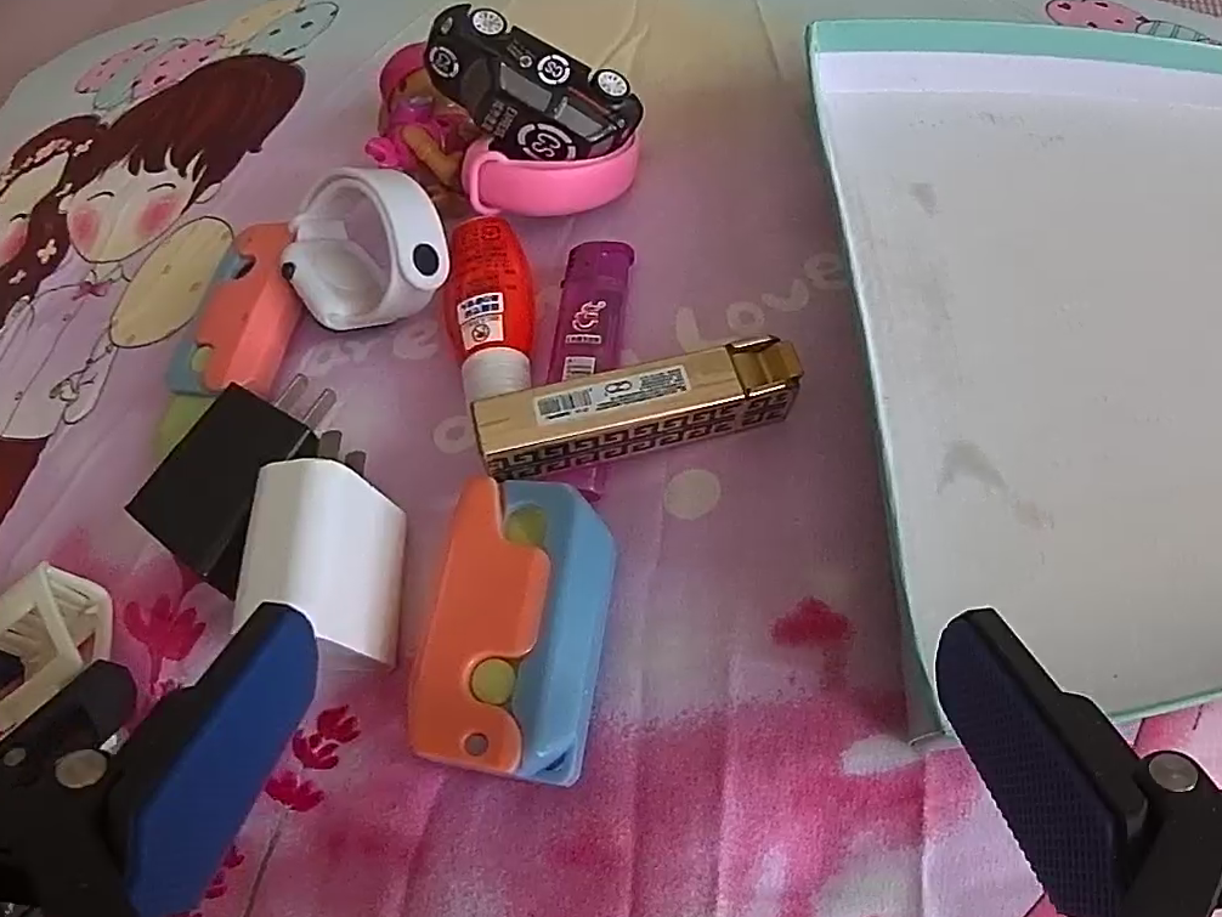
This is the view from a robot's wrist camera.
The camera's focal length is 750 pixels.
Estimate the distance between the camera and the teal-rimmed tray at pixel (x=1175, y=366).
A) 35.0 centimetres
B) 17.5 centimetres
B
Estimate the distance between the camera and the gold box at pixel (x=639, y=411).
A) 17.4 centimetres
B) 28.3 centimetres
A
Estimate the distance between the camera and the red glue bottle at pixel (x=493, y=301).
A) 5.1 centimetres
B) 2.5 centimetres
C) 21.0 centimetres
D) 10.3 centimetres
C
Estimate the distance between the camera and the black toy car at pixel (x=536, y=101).
A) 21.0 centimetres
B) 5.6 centimetres
C) 10.8 centimetres
A
Estimate the distance between the camera and the purple lighter at pixel (x=590, y=307).
A) 21.2 centimetres
B) 37.3 centimetres
A
I'd like to know the width of the gold box at pixel (x=639, y=411).
A) 4.7 centimetres
B) 10.2 centimetres
C) 2.2 centimetres
C
Between the teal-rimmed tray at pixel (x=1175, y=366) and the black toy car at pixel (x=536, y=101), how far is it?
A) 9.7 centimetres
B) 4.6 centimetres
C) 2.2 centimetres
D) 20.6 centimetres
D
What is the true length of the gold box at pixel (x=639, y=411), not its size in pixels?
A) 4.4 centimetres
B) 8.0 centimetres
B
